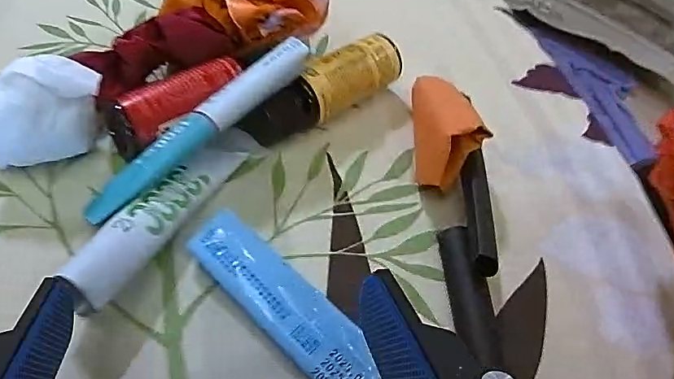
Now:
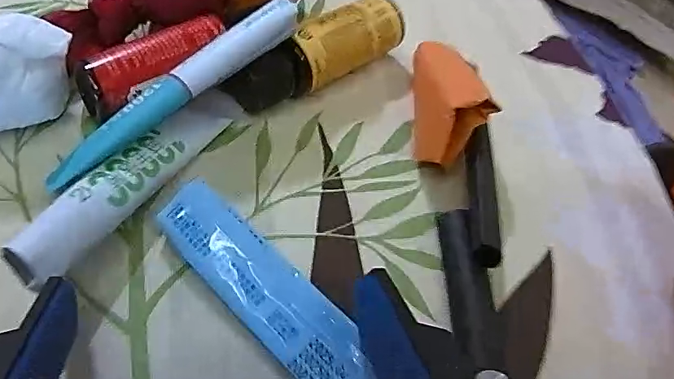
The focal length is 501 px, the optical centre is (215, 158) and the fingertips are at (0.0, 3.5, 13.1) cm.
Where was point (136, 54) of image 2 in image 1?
[162, 94]
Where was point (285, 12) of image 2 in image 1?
[298, 53]
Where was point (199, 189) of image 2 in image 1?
[227, 217]
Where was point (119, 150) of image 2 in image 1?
[153, 184]
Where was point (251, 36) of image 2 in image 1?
[268, 75]
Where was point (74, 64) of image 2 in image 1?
[104, 103]
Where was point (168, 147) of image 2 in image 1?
[195, 180]
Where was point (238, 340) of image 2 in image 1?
[265, 352]
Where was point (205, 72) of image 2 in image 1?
[229, 111]
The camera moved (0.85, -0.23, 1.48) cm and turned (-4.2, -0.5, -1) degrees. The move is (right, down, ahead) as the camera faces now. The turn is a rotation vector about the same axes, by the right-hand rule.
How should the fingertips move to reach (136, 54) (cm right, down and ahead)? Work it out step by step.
Match in image 1: (162, 94)
Lens distortion: small
Without the rotation = (162, 94) rotated by (4.2, 0.5, 1) degrees = (167, 55)
Disparity in x = 167 - 136 = 31 px
Pixels from centre = 167 - 215 = -48 px
Depth = (focal length * move right - pixels from centre * move ahead) / disparity = (501 * 0.85 - (-48) * 1.48) / 31 = (425.85 - (-71.04)) / 31 = 496.89 / 31 = 16.0 cm
Right of the camera = (x - centre x) * depth / focal length = (136 - 215) * 16.0 / 501 = -2.5 cm
Down from the camera = (y - centre y) * depth / focal length = (54 - 158) * 16.0 / 501 = -3.3 cm
From the fingertips = (right, down, depth) - fingertips = (-2.5, -3.3, 16.0) - (0.0, 3.5, 13.1) = (-2.5, -6.8, 2.9) cm
Between the fingers? no
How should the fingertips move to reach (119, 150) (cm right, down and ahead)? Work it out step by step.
Match in image 1: (153, 184)
Lens distortion: small
Without the rotation = (153, 184) rotated by (4.2, 0.5, 1) degrees = (157, 146)
Disparity in x = 157 - 119 = 38 px
Pixels from centre = 157 - 215 = -58 px
Depth = (focal length * move right - pixels from centre * move ahead) / disparity = (501 * 0.85 - (-58) * 1.48) / 38 = (425.85 - (-85.84)) / 38 = 511.69 / 38 = 13.5 cm
Right of the camera = (x - centre x) * depth / focal length = (119 - 215) * 13.5 / 501 = -2.6 cm
Down from the camera = (y - centre y) * depth / focal length = (150 - 158) * 13.5 / 501 = -0.2 cm
From the fingertips = (right, down, depth) - fingertips = (-2.6, -0.2, 13.5) - (0.0, 3.5, 13.1) = (-2.6, -3.7, 0.4) cm
Between the fingers? no
